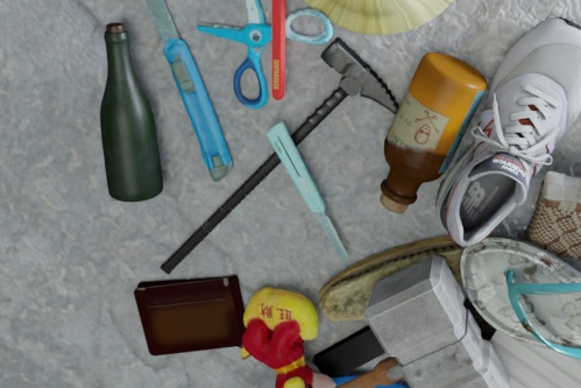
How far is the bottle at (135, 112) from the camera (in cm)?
105.7
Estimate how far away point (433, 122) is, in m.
1.001
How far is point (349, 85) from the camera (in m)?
1.091
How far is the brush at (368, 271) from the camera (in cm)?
112.0
